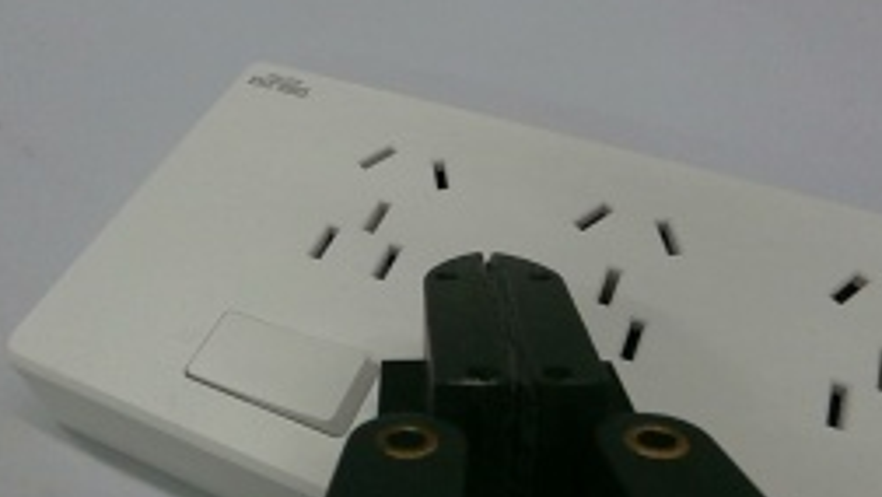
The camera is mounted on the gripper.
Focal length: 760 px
Let me know the depth of the pale grey rocker switch. Reply in plain English. The distance from the camera to the pale grey rocker switch is 0.120 m.
Please tell me the depth of the white power strip as seen from the camera. Reply in plain English. The camera sees the white power strip at a depth of 0.127 m.
Estimate the real-world distance between the white power strip seen at (659, 285) and the pale grey rocker switch seen at (278, 372). Reply in plain English. The real-world distance between the white power strip and the pale grey rocker switch is approximately 0.064 m.
How wide should I open the fingers to get around the pale grey rocker switch? Reply in plain English. The pale grey rocker switch measures 0.012 m across.
